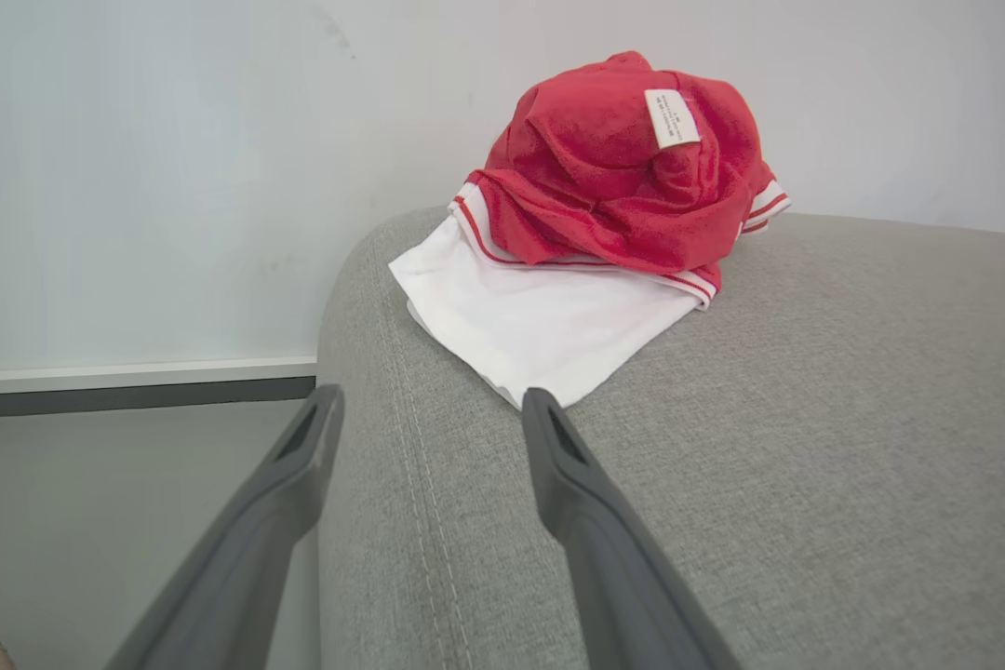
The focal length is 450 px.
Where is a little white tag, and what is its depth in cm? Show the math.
Position in the image: (672, 117)
Edges: (665, 89), (679, 144)
Span in the image = sqrt((679 - 665)^2 + (144 - 89)^2) = 57 px
Real span: about 2.6 cm
Depth = focal length * real span / span in the image = 450 * 2.6 / 57 = 20.5 cm
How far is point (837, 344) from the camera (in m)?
0.208
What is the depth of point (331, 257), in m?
0.507
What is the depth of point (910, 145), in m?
0.554
